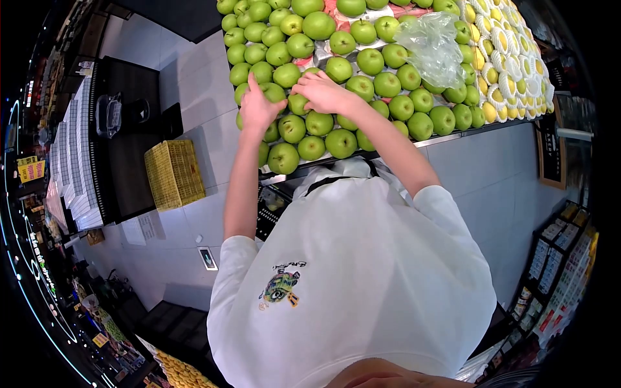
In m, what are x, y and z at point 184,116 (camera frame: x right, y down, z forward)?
(-1.124, -0.647, 1.620)

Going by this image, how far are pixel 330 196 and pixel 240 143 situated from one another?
0.750 feet

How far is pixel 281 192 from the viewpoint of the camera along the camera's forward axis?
1.276m

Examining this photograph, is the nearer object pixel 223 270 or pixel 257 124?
pixel 223 270

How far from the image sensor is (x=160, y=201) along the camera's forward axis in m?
1.446

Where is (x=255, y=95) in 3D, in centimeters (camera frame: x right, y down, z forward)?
(-10.2, -19.8, 41.4)

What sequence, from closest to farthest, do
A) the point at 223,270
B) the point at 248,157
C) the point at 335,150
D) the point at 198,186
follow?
the point at 223,270, the point at 248,157, the point at 335,150, the point at 198,186

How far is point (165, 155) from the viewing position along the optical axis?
4.432 ft

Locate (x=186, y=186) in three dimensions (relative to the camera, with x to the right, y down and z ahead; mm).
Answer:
(-970, 31, 1497)

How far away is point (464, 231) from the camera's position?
0.237m

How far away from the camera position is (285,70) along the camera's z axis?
0.479 metres

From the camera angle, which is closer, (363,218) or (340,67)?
(363,218)

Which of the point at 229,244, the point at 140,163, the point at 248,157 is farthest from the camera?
the point at 140,163

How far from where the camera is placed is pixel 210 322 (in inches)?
8.81

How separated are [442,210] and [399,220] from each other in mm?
86

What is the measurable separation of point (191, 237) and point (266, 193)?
3.915 feet

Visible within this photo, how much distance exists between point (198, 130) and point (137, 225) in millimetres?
1424

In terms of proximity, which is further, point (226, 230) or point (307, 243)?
point (226, 230)

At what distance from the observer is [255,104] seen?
41.3 cm

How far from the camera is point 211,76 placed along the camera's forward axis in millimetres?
1422

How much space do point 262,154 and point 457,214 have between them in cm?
50.3

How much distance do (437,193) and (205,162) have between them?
5.856ft

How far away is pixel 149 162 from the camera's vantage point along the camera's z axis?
54.95 inches
